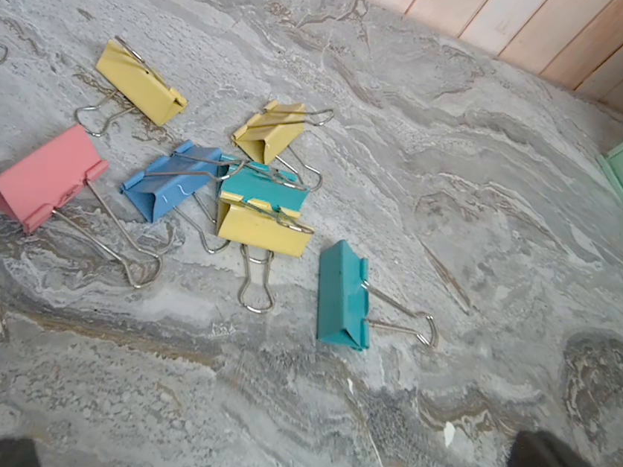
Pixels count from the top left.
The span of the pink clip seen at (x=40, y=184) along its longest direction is 5 cm.
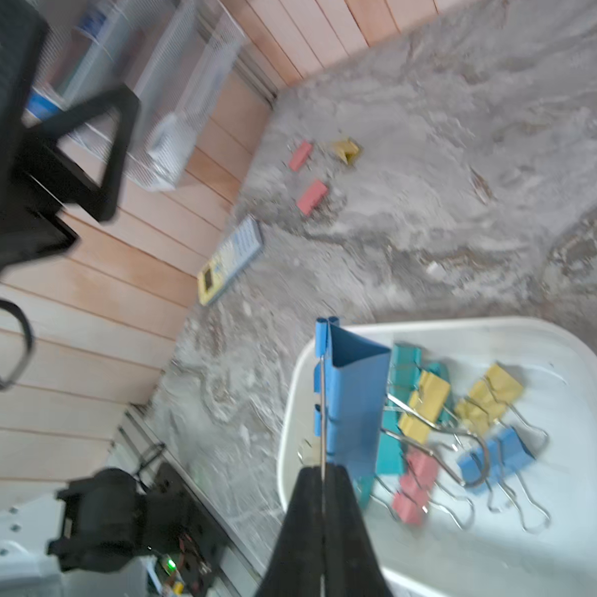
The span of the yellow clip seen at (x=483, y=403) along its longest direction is 5 cm.
